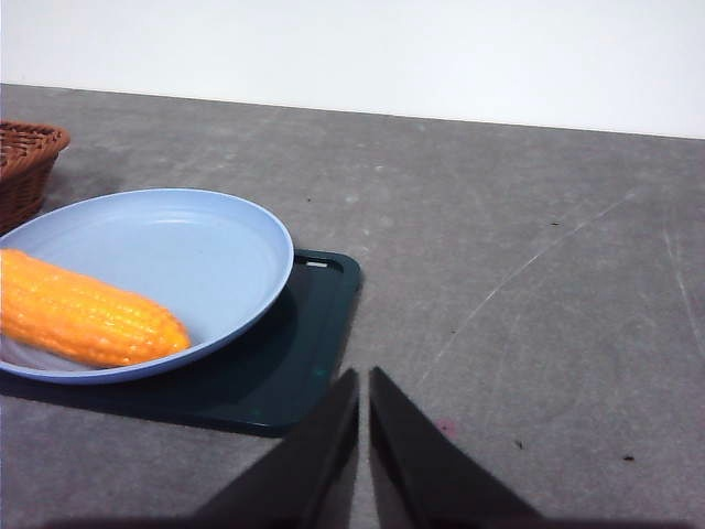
### the depth at the point at x=644, y=490, in mm?
About 232 millimeters.

### Estimate depth: the point at x=118, y=356. Answer in mm.
Somewhere near 261 millimeters.

### How far is the point at x=619, y=384 from me, looking through this camera, in mm?
289 millimeters, roughly.

### The point at x=154, y=41 to the point at x=644, y=490, how far, in mm?
roughly 741 millimeters

### What distance separates the point at x=162, y=403 from the camera, in mm?
Close to 260 millimeters.

### How far is the point at x=619, y=384 away from the point at x=162, y=403, in mm?
Looks like 255 millimeters.

### Report the point-to-point distance between the point at x=118, y=356 and the point at x=53, y=369. Answer in mm.
roughly 46 millimeters

